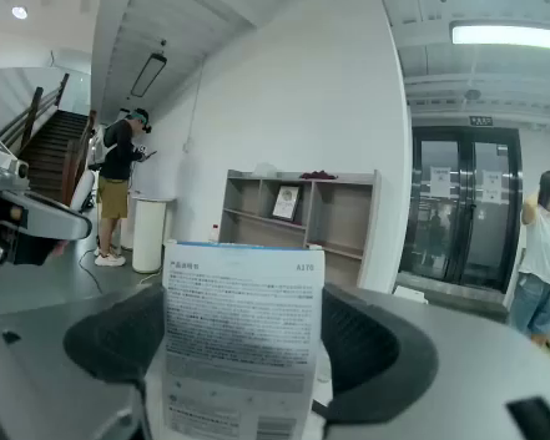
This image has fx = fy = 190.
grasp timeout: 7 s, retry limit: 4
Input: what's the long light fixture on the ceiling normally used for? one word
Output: lighting
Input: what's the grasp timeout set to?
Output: 7 s
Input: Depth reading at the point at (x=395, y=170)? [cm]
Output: 71.3 cm
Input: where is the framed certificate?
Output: It's in the grey shelf unit against the white wall.
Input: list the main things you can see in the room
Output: printed box, gripper, shelf, people, stairs, glass doors
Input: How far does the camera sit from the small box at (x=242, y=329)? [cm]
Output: 8.4 cm
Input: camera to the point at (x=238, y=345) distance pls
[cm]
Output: 8.6 cm
